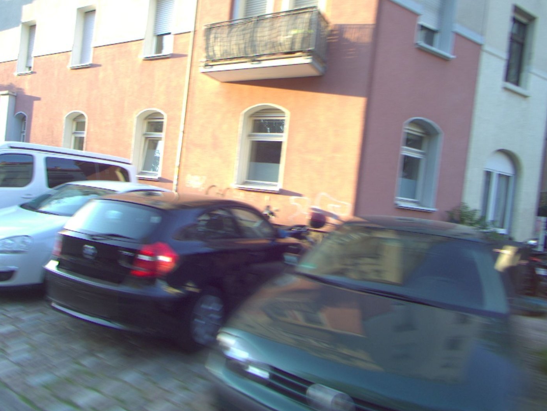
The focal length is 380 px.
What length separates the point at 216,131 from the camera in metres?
9.95

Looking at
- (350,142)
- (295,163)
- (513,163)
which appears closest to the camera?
(350,142)

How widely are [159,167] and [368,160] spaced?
662 centimetres

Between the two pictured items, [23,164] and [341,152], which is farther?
[341,152]

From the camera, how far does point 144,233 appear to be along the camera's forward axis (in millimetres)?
3570

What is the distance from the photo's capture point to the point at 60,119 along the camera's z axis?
43.7ft

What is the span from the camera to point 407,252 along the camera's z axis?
304 cm

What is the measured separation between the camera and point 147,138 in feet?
39.3

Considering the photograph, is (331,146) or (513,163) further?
(513,163)

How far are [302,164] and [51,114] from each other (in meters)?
10.3

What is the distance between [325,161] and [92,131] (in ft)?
27.4

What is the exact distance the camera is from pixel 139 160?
39.2ft

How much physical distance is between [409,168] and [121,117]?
8.78 meters

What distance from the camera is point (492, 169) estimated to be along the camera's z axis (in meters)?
11.4

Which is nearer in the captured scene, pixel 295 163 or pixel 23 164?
pixel 23 164

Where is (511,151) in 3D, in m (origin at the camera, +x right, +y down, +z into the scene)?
(6.62, -1.46, 11.35)

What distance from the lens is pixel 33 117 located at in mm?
14180

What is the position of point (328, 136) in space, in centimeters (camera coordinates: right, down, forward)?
(118, -146, 857)

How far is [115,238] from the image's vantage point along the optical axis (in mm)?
3074

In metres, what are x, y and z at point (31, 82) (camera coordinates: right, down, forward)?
(-9.47, -4.61, 14.33)

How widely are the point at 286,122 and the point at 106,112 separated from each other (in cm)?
670

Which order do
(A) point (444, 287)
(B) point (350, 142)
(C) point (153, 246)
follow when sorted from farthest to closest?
(B) point (350, 142) → (C) point (153, 246) → (A) point (444, 287)

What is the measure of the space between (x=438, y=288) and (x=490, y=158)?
9885 mm
